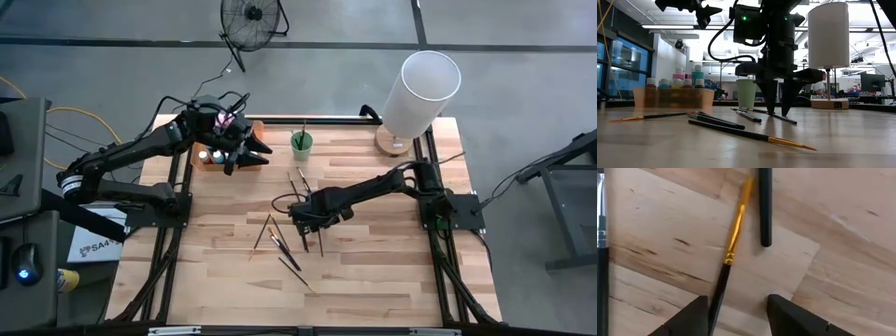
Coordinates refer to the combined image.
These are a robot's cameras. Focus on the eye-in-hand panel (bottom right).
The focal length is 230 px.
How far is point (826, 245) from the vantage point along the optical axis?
0.331 feet

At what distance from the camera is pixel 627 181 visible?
0.086 meters

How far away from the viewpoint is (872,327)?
11.4 centimetres

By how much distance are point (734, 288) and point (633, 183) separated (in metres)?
0.060

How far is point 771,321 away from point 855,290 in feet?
0.133

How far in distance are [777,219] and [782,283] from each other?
1.11 inches

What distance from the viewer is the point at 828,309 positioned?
0.357ft

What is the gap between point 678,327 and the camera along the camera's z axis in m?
0.068

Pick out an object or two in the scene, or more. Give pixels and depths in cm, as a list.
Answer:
- gold ferrule (736, 228): 9.4 cm

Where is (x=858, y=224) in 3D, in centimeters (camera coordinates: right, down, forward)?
(4.5, -1.1, 10.0)

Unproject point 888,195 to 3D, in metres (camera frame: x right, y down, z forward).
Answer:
(0.055, -0.022, 0.098)

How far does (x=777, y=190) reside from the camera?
0.093 m

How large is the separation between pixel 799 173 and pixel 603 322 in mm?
107

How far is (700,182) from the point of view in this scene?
8.9cm

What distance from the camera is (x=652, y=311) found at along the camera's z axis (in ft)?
0.331
